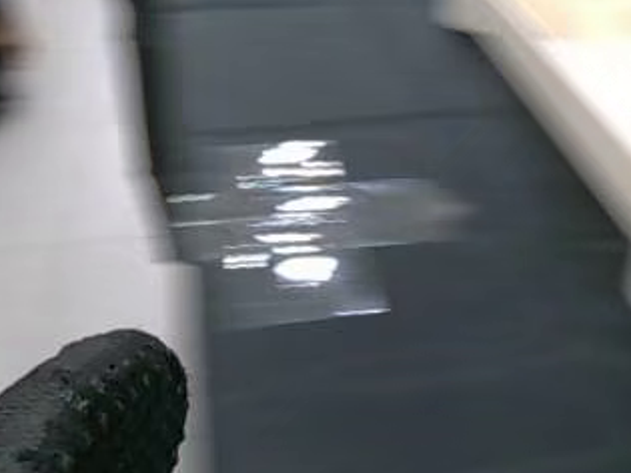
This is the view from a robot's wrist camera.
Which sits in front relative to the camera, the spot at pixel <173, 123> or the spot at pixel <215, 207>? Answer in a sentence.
Comparing the spot at pixel <173, 123> with the spot at pixel <215, 207>, the nearer to the camera is the spot at pixel <215, 207>.
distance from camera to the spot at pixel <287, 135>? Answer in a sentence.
Seen from the camera, the spot at pixel <287, 135> lies at a depth of 446 mm.
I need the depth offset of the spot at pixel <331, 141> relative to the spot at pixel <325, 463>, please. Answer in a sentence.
How much farther the spot at pixel <331, 141> is than the spot at pixel <325, 463> from the camera: 200 mm.
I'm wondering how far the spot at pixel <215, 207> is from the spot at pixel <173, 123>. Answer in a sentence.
Going straight from the spot at pixel <173, 123> to the spot at pixel <215, 207> covers 104 mm.
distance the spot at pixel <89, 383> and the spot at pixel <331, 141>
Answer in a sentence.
The direct distance between the spot at pixel <89, 383> and the spot at pixel <331, 141> works out to 364 mm.
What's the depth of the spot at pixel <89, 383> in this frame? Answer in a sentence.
The spot at pixel <89, 383> lies at roughly 82 mm from the camera.
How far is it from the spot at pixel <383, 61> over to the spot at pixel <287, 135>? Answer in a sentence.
The vector from the spot at pixel <383, 61> to the spot at pixel <287, 135> has a length of 134 mm.
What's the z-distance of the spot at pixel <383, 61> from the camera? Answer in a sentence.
From the look of it, the spot at pixel <383, 61> is 548 mm from the camera.
